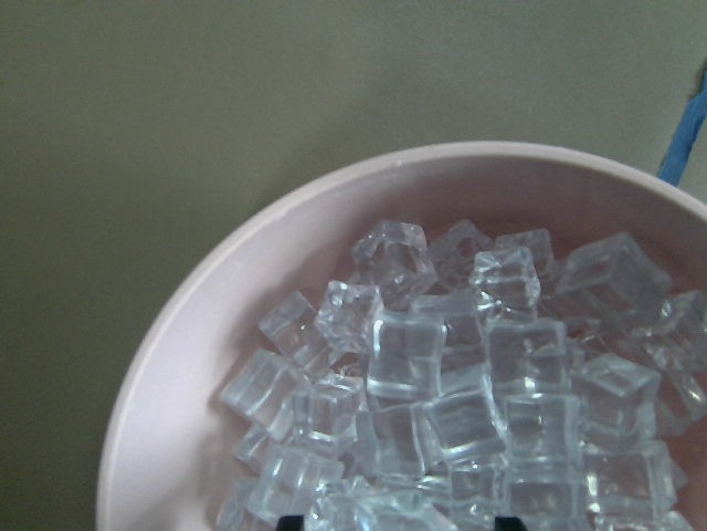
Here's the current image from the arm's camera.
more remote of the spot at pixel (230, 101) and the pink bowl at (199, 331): the spot at pixel (230, 101)
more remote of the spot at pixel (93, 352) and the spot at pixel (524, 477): the spot at pixel (93, 352)
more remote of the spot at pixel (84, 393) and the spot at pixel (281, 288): the spot at pixel (84, 393)
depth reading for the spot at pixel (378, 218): 0.17 m
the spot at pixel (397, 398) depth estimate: 0.17 m
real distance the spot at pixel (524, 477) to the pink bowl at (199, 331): 0.11 m
